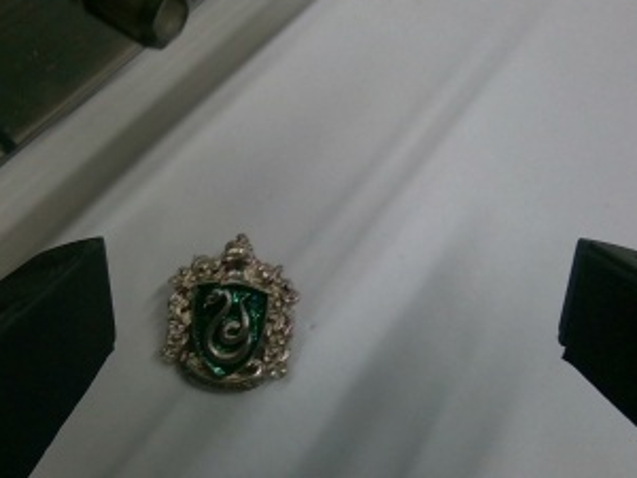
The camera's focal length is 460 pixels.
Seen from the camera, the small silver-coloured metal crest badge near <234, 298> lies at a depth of 12 centimeters.
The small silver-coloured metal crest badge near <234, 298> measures 3 centimeters across.
